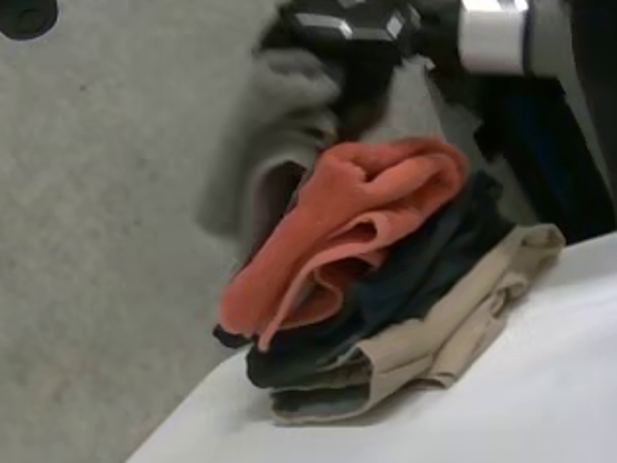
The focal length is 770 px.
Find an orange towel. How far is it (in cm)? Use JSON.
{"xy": [366, 195], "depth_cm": 55.4}
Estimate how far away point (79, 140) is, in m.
0.938
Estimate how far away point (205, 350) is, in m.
0.990
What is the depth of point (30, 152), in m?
0.879
